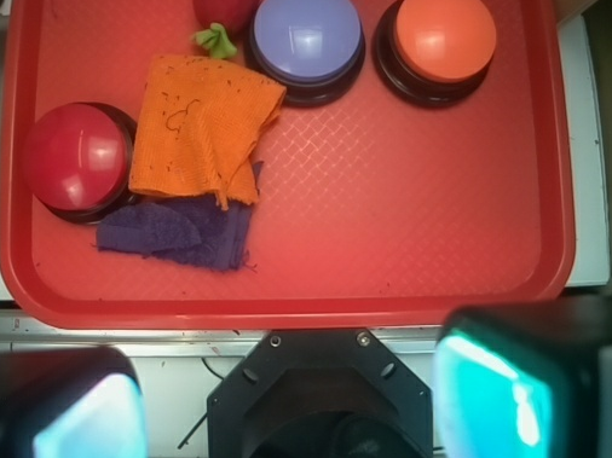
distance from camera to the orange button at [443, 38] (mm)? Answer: It's 251 mm away.
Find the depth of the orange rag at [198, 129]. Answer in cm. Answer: About 23.6 cm.
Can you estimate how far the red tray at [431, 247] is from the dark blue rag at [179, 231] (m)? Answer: Roughly 0.173 m.
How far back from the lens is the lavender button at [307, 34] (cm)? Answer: Looks like 25.4 cm.
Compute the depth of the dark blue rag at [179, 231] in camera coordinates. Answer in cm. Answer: It's 25.8 cm away.
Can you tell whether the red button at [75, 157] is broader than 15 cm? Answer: No
